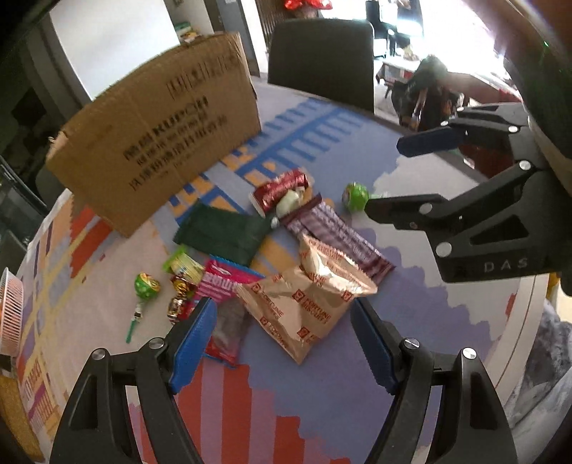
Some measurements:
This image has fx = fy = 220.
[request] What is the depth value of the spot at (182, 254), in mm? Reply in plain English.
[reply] From the viewpoint of this photo, the spot at (182, 254) is 186 mm away.
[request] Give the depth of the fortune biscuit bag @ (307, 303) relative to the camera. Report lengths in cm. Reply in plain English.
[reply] In this image, the depth of the fortune biscuit bag @ (307, 303) is roughly 12.9 cm.
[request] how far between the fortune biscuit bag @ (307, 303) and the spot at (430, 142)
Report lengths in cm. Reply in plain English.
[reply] The vector from the fortune biscuit bag @ (307, 303) to the spot at (430, 142) has a length of 14.7 cm.
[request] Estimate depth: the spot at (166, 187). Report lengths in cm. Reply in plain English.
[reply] The spot at (166, 187) sits 22.7 cm from the camera.
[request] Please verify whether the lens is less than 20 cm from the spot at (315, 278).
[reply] yes
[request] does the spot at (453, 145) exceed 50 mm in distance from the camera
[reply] yes
